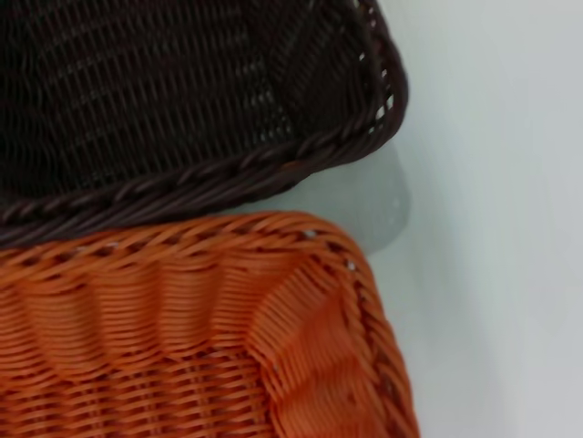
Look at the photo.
Camera distance of pixel (463, 68)? Answer: 32cm.
Along the viewing direction, how far away is pixel (465, 135)? Answer: 32cm.
need distance pixel (465, 135) to pixel (424, 323) Answer: 11cm.
In this picture, how far from the camera is pixel (420, 240)? Answer: 30cm.
In this picture, how far from the camera is pixel (424, 323)? Answer: 30cm.
Pixel (536, 148) — depth? Answer: 32cm.
Find the distance between pixel (536, 311) and the camera. Answer: 30cm.
